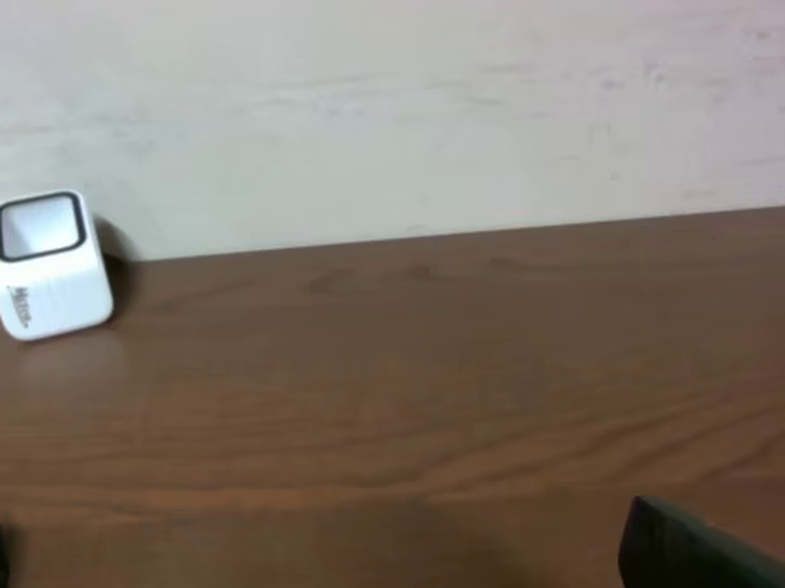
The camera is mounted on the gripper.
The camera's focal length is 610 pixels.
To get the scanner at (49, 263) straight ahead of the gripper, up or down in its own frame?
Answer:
It's down.
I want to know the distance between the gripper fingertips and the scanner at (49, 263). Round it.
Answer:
Looks like 0.43m.
